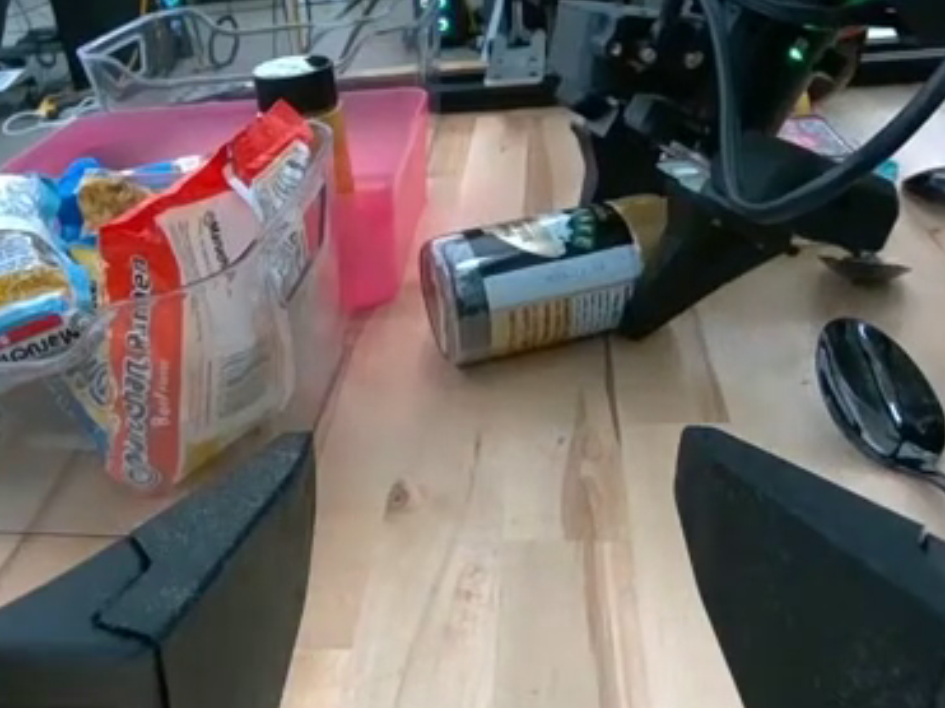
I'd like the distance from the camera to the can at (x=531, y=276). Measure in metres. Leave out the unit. 0.368
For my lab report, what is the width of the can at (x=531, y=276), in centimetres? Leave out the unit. 5.8
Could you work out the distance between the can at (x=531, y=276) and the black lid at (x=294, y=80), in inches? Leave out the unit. 7.0
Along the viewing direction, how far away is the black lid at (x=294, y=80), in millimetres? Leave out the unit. 444
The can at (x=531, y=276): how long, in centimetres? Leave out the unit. 10.5
